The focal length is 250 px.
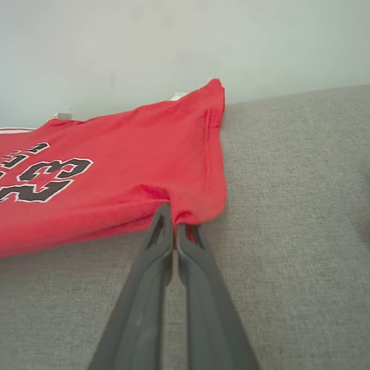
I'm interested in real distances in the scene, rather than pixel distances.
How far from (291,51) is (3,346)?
50.7 cm

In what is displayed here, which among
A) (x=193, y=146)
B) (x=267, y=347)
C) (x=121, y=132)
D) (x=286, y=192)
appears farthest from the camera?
(x=121, y=132)

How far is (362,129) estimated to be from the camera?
247 mm

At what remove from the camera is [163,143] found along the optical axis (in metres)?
0.271

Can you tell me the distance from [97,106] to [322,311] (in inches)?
19.00

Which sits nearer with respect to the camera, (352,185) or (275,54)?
(352,185)

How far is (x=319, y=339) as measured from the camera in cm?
13.2

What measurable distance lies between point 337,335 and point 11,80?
1.912 feet

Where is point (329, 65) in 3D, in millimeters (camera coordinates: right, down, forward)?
(240, -197, 425)

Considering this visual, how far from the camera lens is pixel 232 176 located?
0.747ft

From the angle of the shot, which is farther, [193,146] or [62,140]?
[62,140]

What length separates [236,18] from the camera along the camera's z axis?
38.6 cm

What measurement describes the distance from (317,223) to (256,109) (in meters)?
0.177

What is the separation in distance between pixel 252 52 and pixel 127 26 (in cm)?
19.9

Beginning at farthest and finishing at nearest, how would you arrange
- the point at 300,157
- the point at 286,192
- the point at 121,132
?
the point at 121,132
the point at 300,157
the point at 286,192

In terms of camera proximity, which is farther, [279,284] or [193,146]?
[193,146]

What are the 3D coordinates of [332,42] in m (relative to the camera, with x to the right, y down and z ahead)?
(0.230, -0.223, 0.400)

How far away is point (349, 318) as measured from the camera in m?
0.136

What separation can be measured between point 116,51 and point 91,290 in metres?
0.387

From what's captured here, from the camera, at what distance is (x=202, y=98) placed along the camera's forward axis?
1.053ft

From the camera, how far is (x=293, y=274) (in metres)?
0.158

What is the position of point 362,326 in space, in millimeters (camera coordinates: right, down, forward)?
(100, 80, 132)

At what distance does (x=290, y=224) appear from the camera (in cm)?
18.3
